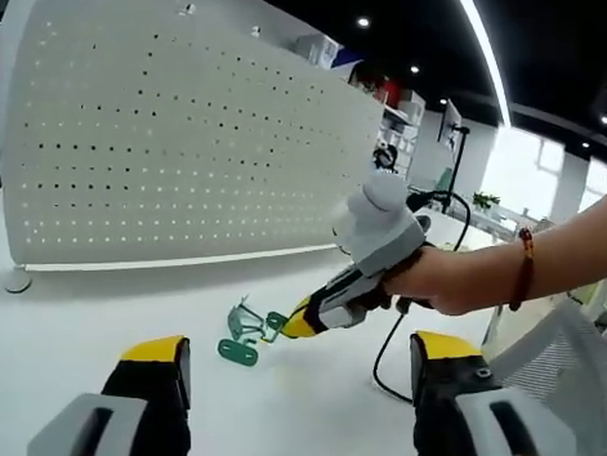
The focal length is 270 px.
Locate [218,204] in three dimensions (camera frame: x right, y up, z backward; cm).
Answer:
(-13.7, 3.7, -42.3)

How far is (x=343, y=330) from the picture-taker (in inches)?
14.64

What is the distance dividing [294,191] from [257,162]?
4.24 inches

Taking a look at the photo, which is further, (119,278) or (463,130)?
(463,130)

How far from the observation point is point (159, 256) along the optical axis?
0.387 meters

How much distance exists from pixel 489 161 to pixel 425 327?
5.715 m

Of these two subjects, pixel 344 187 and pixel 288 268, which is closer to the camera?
pixel 288 268

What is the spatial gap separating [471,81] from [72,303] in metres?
5.380

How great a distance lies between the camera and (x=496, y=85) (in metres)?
2.729

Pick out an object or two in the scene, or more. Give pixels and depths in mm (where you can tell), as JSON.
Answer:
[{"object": "green hook", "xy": [273, 321], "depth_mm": 300}, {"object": "tabletop", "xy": [31, 334]}]

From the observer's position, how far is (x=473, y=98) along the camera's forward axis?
4082 mm

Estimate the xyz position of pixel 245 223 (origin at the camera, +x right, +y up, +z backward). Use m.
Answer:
(-0.102, 0.007, -0.474)

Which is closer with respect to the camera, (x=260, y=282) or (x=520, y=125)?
(x=260, y=282)

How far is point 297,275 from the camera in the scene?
1.642ft

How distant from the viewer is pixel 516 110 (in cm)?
355.2

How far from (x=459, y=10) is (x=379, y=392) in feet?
11.777

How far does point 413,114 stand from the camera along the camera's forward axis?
4.471 meters

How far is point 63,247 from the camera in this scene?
0.891 feet
